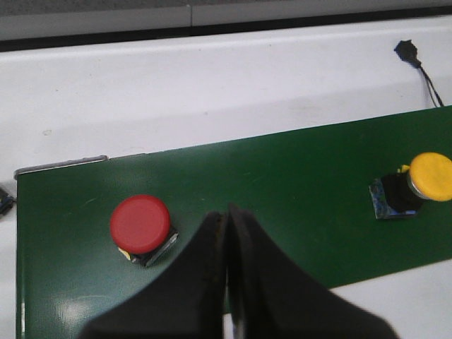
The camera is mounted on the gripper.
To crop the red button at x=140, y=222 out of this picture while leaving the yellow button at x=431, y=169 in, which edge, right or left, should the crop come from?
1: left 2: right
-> 1
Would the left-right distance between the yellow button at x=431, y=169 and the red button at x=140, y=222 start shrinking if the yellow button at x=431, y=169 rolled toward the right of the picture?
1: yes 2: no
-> 2
